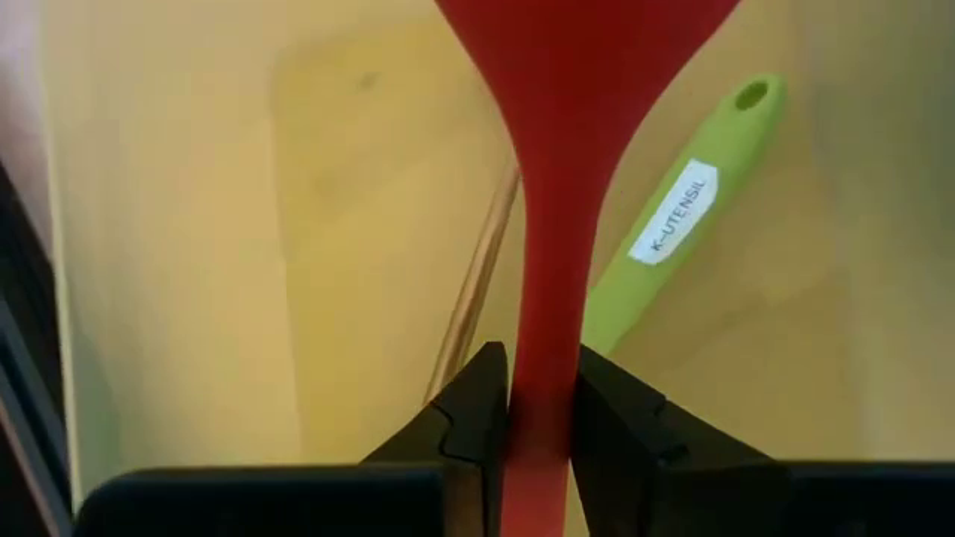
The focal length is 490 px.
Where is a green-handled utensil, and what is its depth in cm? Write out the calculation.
Pixel: (705, 179)
Opposite edges: (655, 191), (706, 228)
Size in the image = √((706 − 655)² + (228 − 191)²) = 63 px
Physical size ≈ 1.7 cm
Distance = focal length × physical size ÷ size in the image = 490 × 1.7 ÷ 63 = 13.2 cm
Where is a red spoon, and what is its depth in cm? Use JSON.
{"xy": [578, 60], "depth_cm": 6.6}
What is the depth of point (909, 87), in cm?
12.2
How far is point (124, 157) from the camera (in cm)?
17.5
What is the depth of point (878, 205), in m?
0.123
